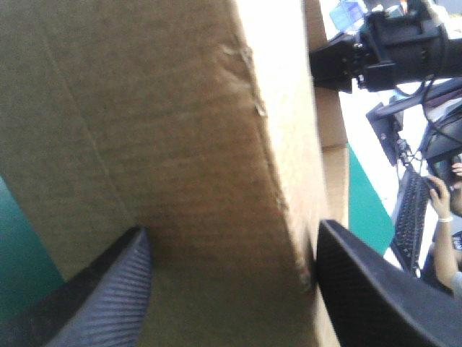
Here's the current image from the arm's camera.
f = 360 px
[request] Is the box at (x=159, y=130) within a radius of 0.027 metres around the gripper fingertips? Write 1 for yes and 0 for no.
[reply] 0
